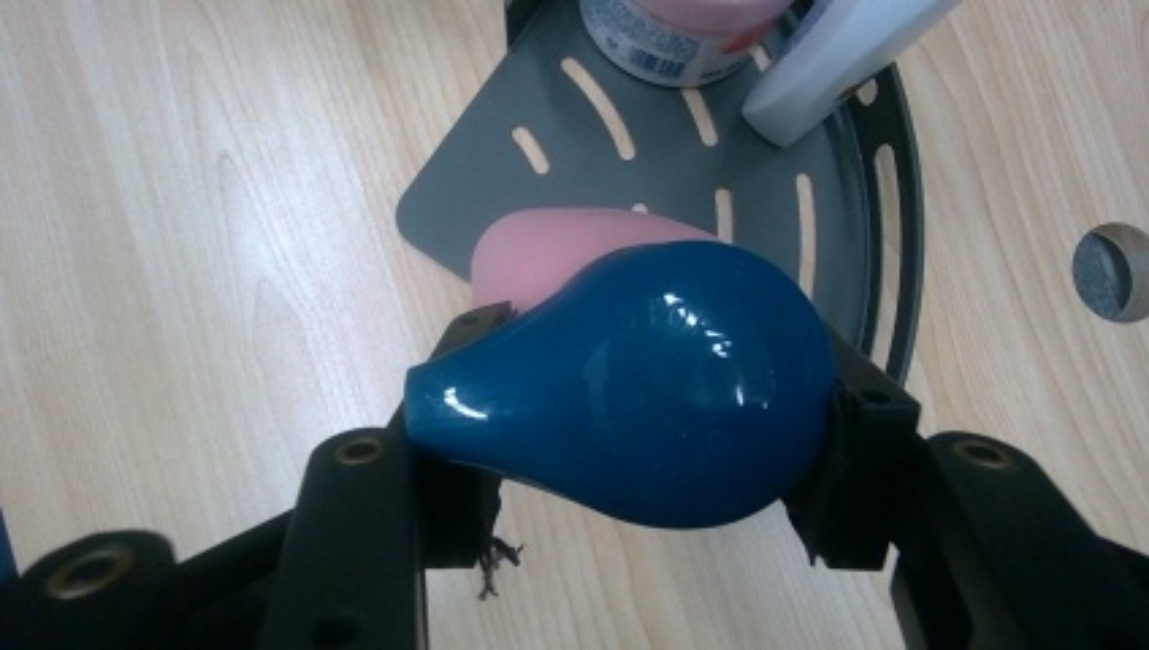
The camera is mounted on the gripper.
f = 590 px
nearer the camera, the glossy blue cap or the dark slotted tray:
glossy blue cap
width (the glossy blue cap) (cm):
4.5
